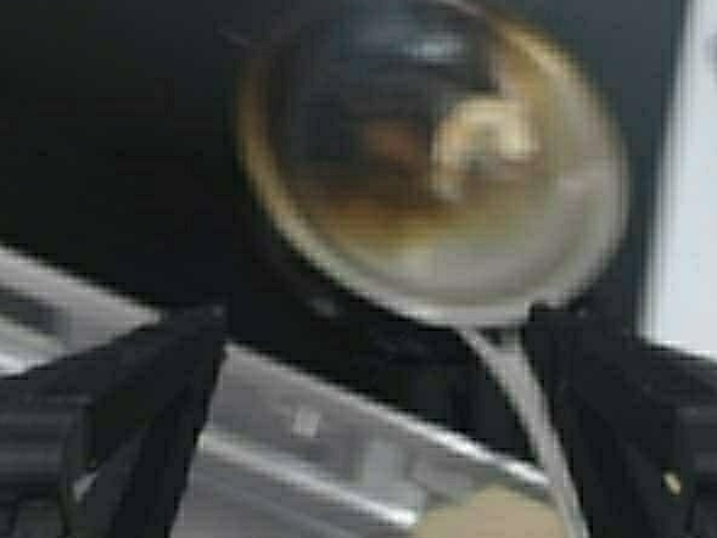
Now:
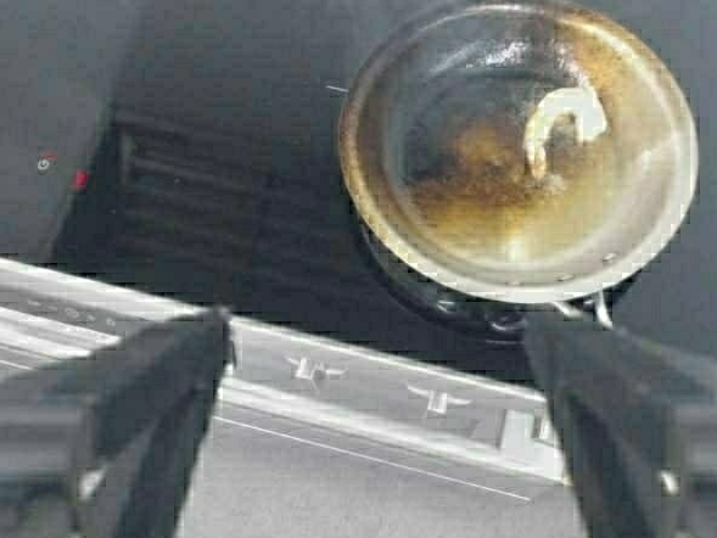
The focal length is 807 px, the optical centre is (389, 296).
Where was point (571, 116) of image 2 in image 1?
[490, 129]
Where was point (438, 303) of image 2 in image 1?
[332, 309]
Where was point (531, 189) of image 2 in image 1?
[441, 199]
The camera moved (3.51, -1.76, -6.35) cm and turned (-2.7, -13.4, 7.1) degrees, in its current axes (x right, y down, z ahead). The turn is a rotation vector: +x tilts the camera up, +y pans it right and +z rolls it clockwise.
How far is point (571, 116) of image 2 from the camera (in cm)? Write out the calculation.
In image 1: (490, 129)
Lens distortion: small
With the camera's turn undone = (490, 129) rotated by (2.7, 13.4, -7.1) degrees = (667, 54)
Disparity in x = 667 - 571 = 96 px
Pixels from centre = 667 - 389 = 278 px
Depth = (focal length * move right - pixels from centre * move ahead) / disparity = (807 * 3.51 - 278 * (-6.35)) / 96 = (2832.57 - (-1765.3)) / 96 = 4597.87 / 96 = 47.9 cm
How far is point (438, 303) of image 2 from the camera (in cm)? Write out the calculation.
In image 1: (332, 309)
Lens distortion: small
With the camera's turn undone = (332, 309) rotated by (2.7, 13.4, -7.1) degrees = (521, 266)
Disparity in x = 521 - 438 = 83 px
Pixels from centre = 521 - 389 = 132 px
Depth = (focal length * move right - pixels from centre * move ahead) / disparity = (807 * 3.51 - 132 * (-6.35)) / 83 = (2832.57 - (-838.2)) / 83 = 3670.77 / 83 = 44.2 cm
